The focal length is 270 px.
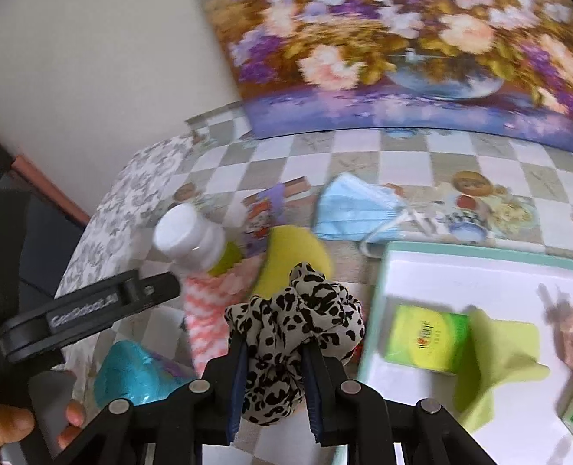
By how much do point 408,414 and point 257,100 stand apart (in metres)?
0.425

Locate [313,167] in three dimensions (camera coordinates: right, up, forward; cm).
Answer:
(3.7, 8.7, 34.9)

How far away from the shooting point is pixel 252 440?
0.611ft

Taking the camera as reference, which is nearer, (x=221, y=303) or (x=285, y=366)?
(x=285, y=366)

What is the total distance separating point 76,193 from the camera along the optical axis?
1087 millimetres

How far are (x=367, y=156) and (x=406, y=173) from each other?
0.058m

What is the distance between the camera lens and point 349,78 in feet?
1.035

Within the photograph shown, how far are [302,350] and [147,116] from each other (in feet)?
2.304

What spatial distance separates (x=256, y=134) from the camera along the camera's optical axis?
0.428 m

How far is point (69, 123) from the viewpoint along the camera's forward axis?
0.636m

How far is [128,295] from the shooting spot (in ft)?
0.360

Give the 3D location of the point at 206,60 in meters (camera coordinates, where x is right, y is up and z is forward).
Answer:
(-0.150, 0.347, 0.433)

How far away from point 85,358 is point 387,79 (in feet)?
2.056

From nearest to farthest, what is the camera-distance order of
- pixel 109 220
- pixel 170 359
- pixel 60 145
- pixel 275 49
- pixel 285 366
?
pixel 285 366 → pixel 170 359 → pixel 275 49 → pixel 109 220 → pixel 60 145

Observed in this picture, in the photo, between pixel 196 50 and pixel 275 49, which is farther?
pixel 196 50

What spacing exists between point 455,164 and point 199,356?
0.355 meters

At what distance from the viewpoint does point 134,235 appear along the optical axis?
0.430m

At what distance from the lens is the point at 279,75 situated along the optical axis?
0.345 m

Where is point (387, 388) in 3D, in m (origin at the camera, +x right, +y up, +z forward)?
(0.083, -0.122, 0.176)

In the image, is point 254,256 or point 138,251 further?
point 138,251

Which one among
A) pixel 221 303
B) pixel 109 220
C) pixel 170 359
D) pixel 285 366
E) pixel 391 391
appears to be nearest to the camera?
pixel 285 366

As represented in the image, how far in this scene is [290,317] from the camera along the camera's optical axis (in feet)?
0.341

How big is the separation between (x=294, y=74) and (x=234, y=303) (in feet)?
1.044
